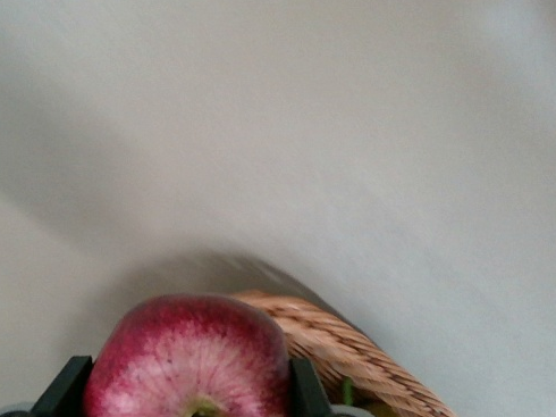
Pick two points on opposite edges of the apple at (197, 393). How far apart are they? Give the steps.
Physical size ~ 6.1 cm
Edges: (84, 393), (289, 393)
Size in the image = 289 - 84 = 205 px
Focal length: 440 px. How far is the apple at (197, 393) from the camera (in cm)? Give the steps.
Depth = focal length * physical size / size in the image = 440 * 6.1 / 205 = 13.1 cm
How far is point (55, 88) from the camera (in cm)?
31.1
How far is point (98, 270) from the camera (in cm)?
34.4
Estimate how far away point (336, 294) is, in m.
0.365
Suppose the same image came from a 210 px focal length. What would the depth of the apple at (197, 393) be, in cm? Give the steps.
Depth = focal length * physical size / size in the image = 210 * 6.1 / 205 = 6.2 cm
